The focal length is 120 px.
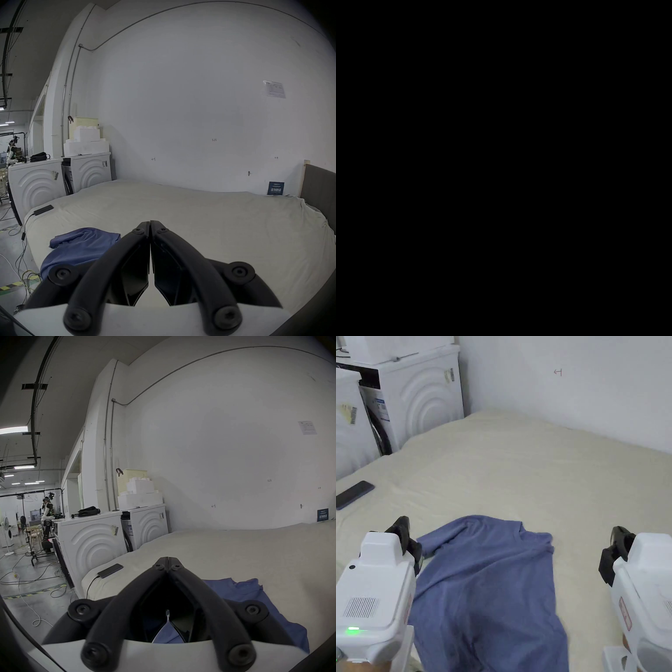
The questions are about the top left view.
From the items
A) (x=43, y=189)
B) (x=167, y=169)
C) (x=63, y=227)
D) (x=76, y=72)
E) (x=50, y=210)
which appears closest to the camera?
(x=63, y=227)

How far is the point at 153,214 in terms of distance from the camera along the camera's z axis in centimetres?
69.3

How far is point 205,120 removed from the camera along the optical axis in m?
1.085

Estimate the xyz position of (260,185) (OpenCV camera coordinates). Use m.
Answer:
(0.872, 0.162, 0.958)

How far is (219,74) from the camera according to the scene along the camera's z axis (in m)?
0.922

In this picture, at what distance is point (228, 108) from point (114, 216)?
1236mm

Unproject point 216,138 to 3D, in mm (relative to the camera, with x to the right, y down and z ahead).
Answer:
(454, -266, 1072)

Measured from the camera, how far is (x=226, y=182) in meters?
1.096

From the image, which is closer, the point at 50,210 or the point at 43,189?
the point at 50,210

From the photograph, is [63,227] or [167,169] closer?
[63,227]

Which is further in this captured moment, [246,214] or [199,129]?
[199,129]

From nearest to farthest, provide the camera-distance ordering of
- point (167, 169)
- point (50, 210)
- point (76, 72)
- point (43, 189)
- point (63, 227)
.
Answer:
point (63, 227) < point (50, 210) < point (43, 189) < point (167, 169) < point (76, 72)

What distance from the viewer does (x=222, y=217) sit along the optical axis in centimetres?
64.1

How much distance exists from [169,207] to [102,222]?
0.430 metres

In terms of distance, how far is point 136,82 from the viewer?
1.290 metres

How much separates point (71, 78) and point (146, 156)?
2.096 meters

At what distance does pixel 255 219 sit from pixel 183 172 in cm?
80.6

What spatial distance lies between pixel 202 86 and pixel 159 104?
0.484m

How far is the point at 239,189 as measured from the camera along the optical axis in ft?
3.435

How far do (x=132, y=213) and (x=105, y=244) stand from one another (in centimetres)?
28.7

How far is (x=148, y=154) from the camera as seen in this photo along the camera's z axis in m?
1.399

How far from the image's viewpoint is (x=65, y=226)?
474mm

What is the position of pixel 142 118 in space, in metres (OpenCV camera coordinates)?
(-0.291, -0.576, 1.350)
